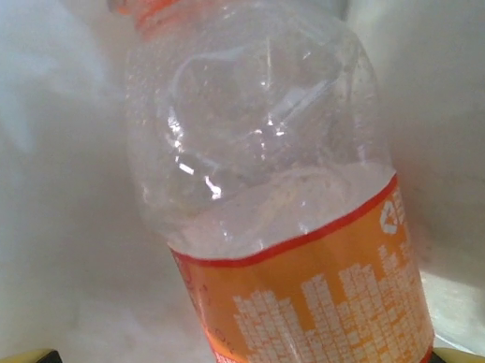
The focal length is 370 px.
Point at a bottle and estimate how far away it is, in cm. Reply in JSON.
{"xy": [296, 107], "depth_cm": 9.3}
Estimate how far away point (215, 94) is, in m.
0.10
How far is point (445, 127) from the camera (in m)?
0.09
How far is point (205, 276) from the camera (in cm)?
8.1
